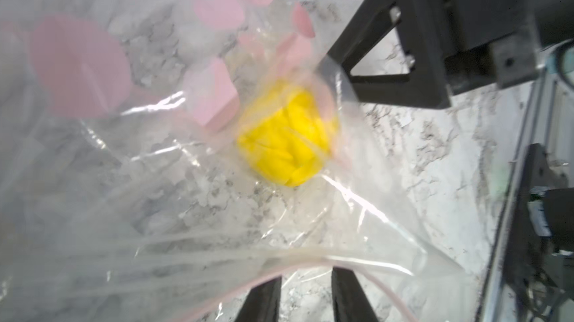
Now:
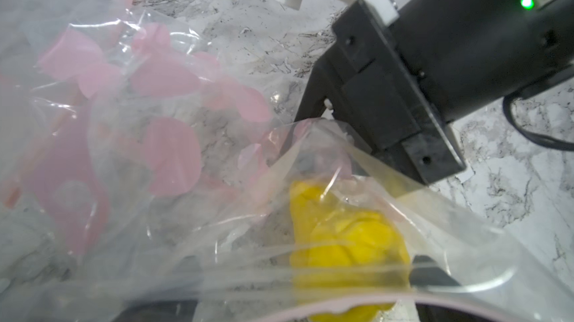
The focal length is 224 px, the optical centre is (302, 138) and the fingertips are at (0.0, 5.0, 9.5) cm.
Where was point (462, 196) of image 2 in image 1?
[400, 137]
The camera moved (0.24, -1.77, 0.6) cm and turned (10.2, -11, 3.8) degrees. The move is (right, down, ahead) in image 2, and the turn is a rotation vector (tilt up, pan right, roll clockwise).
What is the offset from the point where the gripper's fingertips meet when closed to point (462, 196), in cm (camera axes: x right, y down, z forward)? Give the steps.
In image 1: (400, 137)
Lens distortion: small, but non-square pixels can throw off triangulation
Depth by eye ≈ 19.3 cm
Right of the camera ≈ 13.8 cm
Down from the camera ≈ 4.6 cm
From the fingertips = (right, down, depth) - fingertips = (13.8, 4.6, 19.3) - (0.0, 5.0, 9.5) = (13.8, -0.4, 9.8) cm
Would the fingertips close on that exact spot? no
